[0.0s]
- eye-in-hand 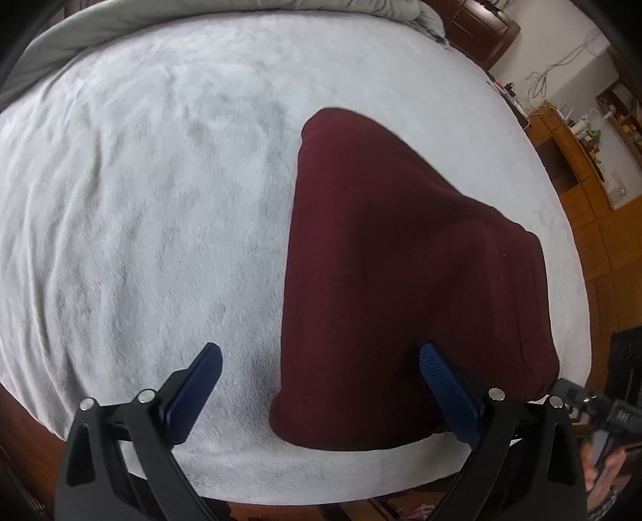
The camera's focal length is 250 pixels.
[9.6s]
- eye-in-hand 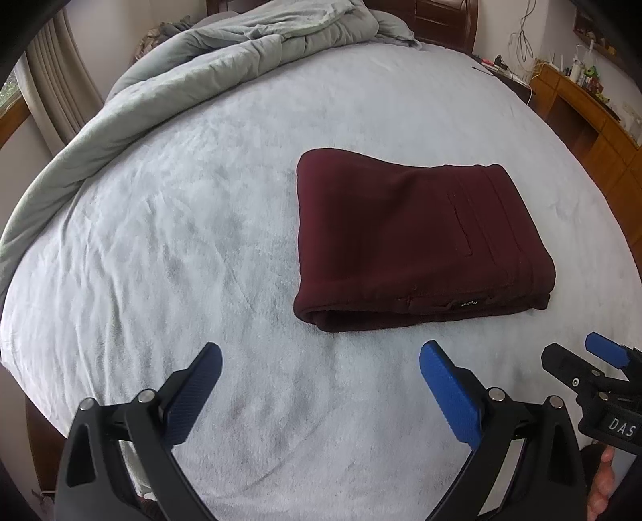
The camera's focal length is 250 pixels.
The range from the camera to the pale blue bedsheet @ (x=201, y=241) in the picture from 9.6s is 0.29 m.
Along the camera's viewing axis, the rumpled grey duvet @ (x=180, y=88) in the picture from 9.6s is 0.39 m out.
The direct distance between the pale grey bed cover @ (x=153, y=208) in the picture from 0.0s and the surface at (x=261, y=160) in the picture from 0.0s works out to 0.10 m.
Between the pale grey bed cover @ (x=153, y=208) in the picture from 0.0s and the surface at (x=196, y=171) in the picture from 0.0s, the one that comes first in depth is the pale grey bed cover @ (x=153, y=208) in the picture from 0.0s.
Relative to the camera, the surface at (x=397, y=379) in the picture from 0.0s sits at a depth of 0.12 m.
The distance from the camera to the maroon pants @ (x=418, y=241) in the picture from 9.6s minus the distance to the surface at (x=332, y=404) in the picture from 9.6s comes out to 0.04 m.
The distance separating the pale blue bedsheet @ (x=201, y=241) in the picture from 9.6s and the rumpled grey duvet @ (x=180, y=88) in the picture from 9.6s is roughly 0.44 m.
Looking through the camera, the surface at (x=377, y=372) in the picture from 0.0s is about 0.12 m away.
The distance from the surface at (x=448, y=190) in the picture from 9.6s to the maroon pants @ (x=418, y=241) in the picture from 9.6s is 0.10 m.
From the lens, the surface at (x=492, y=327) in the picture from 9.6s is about 0.23 m away.
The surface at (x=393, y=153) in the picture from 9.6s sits 0.37 m from the camera.
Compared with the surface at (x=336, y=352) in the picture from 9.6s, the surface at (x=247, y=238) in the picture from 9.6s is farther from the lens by 0.06 m.
